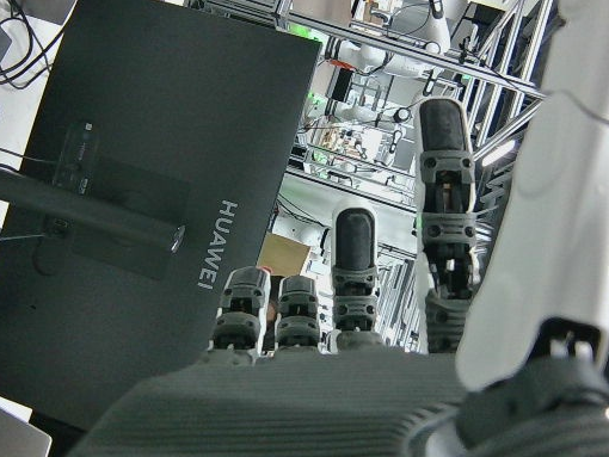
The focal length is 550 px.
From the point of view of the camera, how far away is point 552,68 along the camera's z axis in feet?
0.266

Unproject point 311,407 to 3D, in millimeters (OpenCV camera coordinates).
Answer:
(1, 26, 82)

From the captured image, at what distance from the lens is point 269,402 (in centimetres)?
8.4

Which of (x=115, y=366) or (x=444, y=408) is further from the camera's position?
(x=115, y=366)

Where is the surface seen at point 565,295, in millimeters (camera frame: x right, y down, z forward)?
(34, 9, 72)

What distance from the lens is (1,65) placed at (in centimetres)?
71.7

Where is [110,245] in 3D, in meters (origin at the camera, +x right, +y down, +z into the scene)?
(-0.230, 0.020, 0.662)

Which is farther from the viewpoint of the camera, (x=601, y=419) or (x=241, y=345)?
(x=241, y=345)

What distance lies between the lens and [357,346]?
198mm

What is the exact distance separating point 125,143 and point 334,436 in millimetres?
642

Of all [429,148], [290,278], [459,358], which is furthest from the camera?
[290,278]

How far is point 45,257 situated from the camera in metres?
0.675

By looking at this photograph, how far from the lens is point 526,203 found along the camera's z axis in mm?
79

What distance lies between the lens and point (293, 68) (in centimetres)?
64.7

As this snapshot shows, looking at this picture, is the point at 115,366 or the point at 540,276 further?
the point at 115,366

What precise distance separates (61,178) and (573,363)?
69.0 cm

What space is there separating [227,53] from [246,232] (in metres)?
0.215

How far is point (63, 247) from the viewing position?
671 mm

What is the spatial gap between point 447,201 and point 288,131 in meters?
0.484

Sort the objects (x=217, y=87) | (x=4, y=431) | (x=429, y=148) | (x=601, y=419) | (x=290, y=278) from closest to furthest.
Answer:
(x=601, y=419)
(x=429, y=148)
(x=290, y=278)
(x=217, y=87)
(x=4, y=431)

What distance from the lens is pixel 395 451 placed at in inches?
2.80

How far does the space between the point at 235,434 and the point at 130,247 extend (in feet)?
2.005
